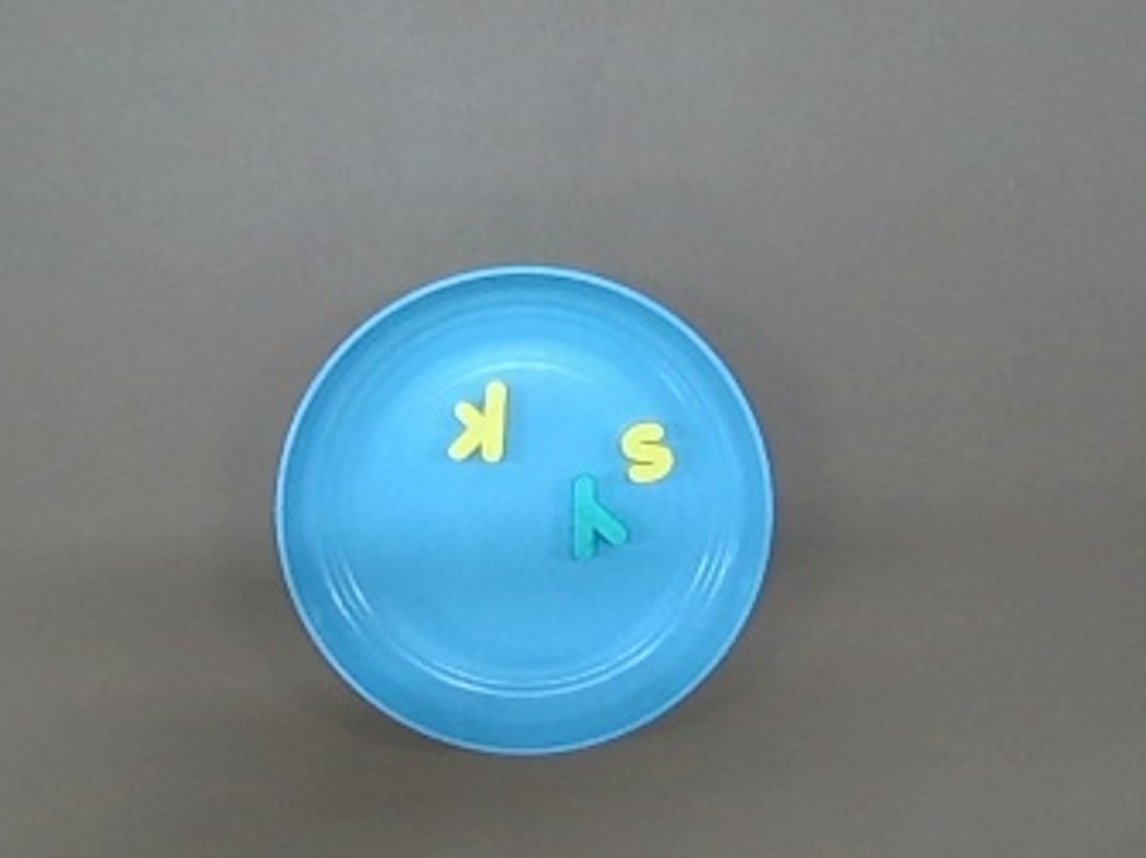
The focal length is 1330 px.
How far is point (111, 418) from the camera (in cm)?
54.5
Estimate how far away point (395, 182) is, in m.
0.54
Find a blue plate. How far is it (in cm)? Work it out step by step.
Location: (525, 483)
Opposite edges: (352, 683), (700, 335)
Span in pixels = sqrt((700 - 352)^2 + (683 - 335)^2) = 492 px
Actual span: about 19.7 cm
Depth = focal length * actual span / span in pixels = 1330 * 19.7 / 492 = 53.3 cm
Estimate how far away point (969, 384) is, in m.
0.55
